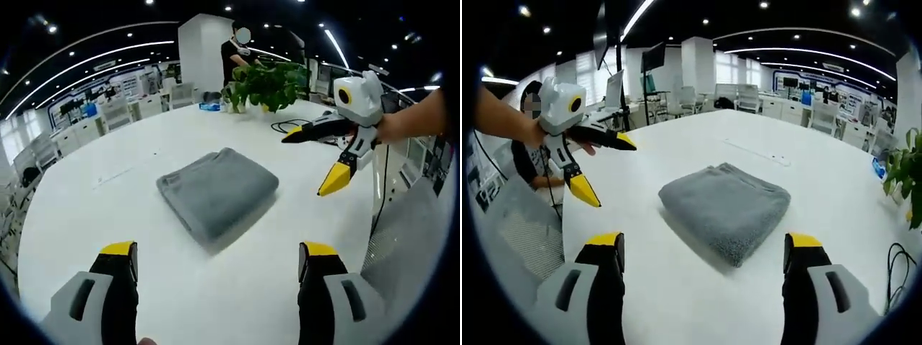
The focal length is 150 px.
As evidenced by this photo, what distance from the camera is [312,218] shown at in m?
0.247

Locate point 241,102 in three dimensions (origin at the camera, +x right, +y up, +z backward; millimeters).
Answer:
(62, 364, -745)

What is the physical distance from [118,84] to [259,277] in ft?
21.678

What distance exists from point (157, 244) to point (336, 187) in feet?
0.890

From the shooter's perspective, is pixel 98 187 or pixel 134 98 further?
pixel 134 98

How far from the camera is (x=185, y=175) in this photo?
302mm

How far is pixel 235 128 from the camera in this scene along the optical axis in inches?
24.00

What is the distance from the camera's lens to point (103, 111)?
1.712 meters

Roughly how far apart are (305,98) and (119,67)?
20.553 feet

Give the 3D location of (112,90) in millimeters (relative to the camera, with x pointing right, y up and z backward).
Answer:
(-4268, 3099, -3794)

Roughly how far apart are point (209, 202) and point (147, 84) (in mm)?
3450

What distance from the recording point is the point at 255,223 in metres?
0.247

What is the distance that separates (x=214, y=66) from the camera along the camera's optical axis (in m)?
2.544

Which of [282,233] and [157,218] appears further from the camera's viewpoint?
[157,218]

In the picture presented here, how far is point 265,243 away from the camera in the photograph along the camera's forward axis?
21.5cm

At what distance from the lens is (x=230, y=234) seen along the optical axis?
23.0 cm

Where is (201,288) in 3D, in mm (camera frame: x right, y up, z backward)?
(-36, -152, -157)

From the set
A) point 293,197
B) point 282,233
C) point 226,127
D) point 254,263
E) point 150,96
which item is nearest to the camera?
point 254,263

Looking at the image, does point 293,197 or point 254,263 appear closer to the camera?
point 254,263

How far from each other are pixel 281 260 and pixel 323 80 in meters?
7.093

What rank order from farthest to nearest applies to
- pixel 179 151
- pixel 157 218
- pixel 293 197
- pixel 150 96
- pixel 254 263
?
pixel 150 96
pixel 179 151
pixel 293 197
pixel 157 218
pixel 254 263

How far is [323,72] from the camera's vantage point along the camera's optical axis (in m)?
4.450

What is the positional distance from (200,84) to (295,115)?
2.746 meters
